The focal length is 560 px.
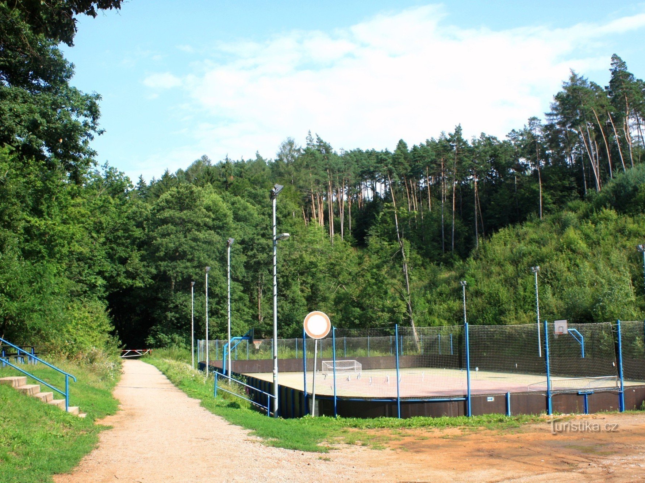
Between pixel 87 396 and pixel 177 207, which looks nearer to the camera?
pixel 87 396

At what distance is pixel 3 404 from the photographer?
11.0m

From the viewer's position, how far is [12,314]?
23.0 meters

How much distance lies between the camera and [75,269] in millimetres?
44987

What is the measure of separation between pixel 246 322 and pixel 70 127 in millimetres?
38495

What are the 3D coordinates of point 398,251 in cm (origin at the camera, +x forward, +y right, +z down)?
(5427, 730, 95)

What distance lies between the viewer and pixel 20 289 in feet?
76.5

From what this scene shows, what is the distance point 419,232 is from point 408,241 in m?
20.3

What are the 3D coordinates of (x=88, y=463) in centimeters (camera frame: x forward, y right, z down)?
(917, -380, 362)

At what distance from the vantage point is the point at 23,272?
23971mm

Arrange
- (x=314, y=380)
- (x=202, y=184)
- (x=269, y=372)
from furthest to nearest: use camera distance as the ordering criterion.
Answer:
(x=202, y=184)
(x=269, y=372)
(x=314, y=380)

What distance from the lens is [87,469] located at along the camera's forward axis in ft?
28.7

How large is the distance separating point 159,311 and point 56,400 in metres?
44.9

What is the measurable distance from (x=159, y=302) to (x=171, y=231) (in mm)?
7502

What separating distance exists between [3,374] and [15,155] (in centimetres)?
993

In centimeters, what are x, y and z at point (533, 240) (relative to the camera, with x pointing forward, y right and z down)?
(5511, 2056, -14)

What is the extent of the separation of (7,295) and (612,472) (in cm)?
2280

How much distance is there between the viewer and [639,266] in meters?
40.5

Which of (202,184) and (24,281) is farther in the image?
(202,184)

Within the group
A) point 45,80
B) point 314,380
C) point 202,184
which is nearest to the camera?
point 314,380

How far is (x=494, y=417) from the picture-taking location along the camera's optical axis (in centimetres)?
1487

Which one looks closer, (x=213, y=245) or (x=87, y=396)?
(x=87, y=396)

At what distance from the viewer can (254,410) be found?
64.0 ft
